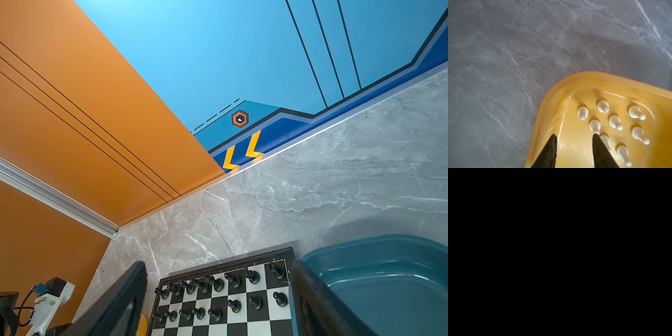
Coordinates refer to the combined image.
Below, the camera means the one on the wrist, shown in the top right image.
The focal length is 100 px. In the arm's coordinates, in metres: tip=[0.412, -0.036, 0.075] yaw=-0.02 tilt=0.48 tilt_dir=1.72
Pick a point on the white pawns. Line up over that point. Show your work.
White pawns: at (595, 126)
Going straight down, the gripper lands at: (577, 119)
Gap right in the image: about 0.026 m
Gap up in the image: about -0.005 m
Image right, in the arm's axes = (cos(yaw), sin(yaw)) = (cos(-0.02), sin(-0.02)) = (1.000, -0.020)
Image up, in the arm's axes = (-sin(yaw), cos(yaw)) = (0.020, 1.000)
Move = gap right * image right + gap up * image up = 0.026 * (1.000, -0.020) + (-0.005) * (0.020, 1.000) = (0.026, -0.006) m
Goal = tip + move = (0.412, -0.036) + (0.026, -0.006) = (0.438, -0.042) m
Length of the move = sqrt(0.026^2 + (-0.006)^2) = 0.027 m
Lined up before the move (within 0.02 m)? 0.027 >= 0.02, so no
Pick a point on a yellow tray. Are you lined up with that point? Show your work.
Yellow tray: at (636, 85)
Going straight down, the gripper lands at: (577, 119)
Gap right in the image: about 0.052 m
Gap up in the image: about 0.049 m
Image right, in the arm's axes = (cos(yaw), sin(yaw)) = (cos(-0.02), sin(-0.02)) = (1.000, -0.020)
Image up, in the arm's axes = (-sin(yaw), cos(yaw)) = (0.020, 1.000)
Move = gap right * image right + gap up * image up = 0.052 * (1.000, -0.020) + 0.049 * (0.020, 1.000) = (0.053, 0.048) m
Goal = tip + move = (0.412, -0.036) + (0.053, 0.048) = (0.465, 0.012) m
Length of the move = sqrt(0.053^2 + 0.048^2) = 0.072 m
Lined up (within 0.02 m)? 0.072 >= 0.02, so no
